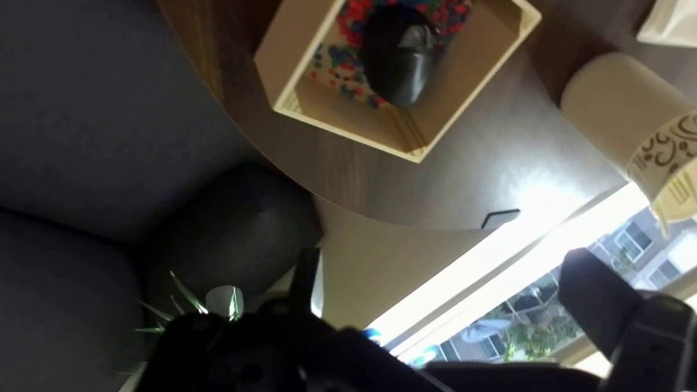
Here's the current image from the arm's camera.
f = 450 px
**Does the spot at pixel [247, 284] or the box located at [296, 39] sit farther from the camera?**
spot at pixel [247, 284]

**How much distance separates the camera from the spot at pixel [303, 259] (mm)? Leave out the unit.**
142

**Estimate how far from the lens the spot at pixel [26, 134] is. Use mm. Leave out the unit.**
950

**Tell me if the spot at pixel [203, 219] is beyond 3000 mm from the camera. Answer yes or no.**
No.

**Tell me the distance between the camera and the spot at pixel [197, 261]. Use mm. Leave out the unit.**
1202

